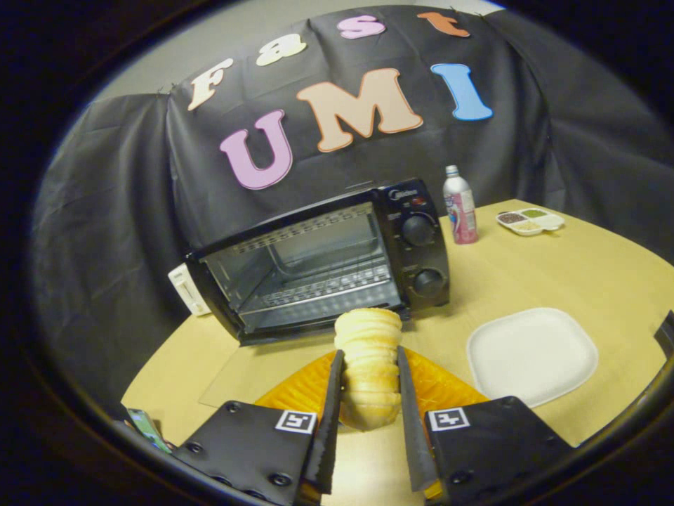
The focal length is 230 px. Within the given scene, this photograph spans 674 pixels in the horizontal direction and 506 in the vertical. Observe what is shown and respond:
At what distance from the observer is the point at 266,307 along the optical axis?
0.370 metres

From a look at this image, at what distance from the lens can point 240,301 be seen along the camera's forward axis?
1.162ft

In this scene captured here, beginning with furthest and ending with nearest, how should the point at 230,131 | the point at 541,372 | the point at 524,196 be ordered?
1. the point at 230,131
2. the point at 524,196
3. the point at 541,372

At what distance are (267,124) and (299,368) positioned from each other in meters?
0.872

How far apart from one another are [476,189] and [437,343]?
672mm

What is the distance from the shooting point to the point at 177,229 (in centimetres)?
90.6

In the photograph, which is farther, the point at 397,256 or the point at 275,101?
the point at 275,101

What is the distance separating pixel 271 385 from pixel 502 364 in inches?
11.58

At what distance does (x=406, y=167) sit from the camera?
68.8 cm

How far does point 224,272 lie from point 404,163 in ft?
2.108

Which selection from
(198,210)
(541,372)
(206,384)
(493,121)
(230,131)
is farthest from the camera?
(198,210)

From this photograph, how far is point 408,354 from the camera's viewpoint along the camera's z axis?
4.98 inches

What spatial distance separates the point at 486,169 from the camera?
620 mm

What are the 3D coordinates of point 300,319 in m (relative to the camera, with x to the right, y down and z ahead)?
(-0.059, 0.118, 0.346)

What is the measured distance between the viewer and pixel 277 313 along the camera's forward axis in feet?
1.234

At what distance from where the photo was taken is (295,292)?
38.9 cm

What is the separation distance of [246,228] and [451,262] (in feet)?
1.218

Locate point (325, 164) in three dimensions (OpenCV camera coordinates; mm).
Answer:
(-49, -345, 736)

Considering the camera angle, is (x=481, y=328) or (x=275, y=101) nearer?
(x=481, y=328)

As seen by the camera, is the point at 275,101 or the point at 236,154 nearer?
the point at 275,101

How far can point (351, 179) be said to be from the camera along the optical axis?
2.441ft

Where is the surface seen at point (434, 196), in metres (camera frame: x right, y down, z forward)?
(0.323, -0.225, 0.710)

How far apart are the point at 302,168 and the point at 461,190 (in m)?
0.544
